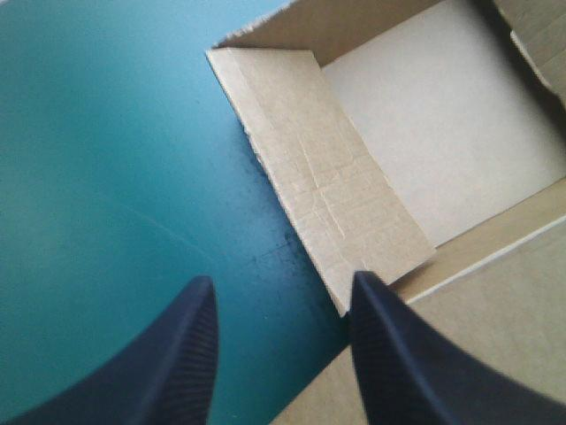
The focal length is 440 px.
How far do the fingertips need to slide left or right to match up with the box located at (405,130)? Answer in a sentence.
Answer:
The TCP must translate sideways to align with the box located at (405,130), by 9.7 cm right.
How much more forward travel do the fingers need to be level with the box located at (405,130)? Answer in a sentence.
Answer:
The gripper's remaining advance to be level with the box located at (405,130) is 22.8 cm.
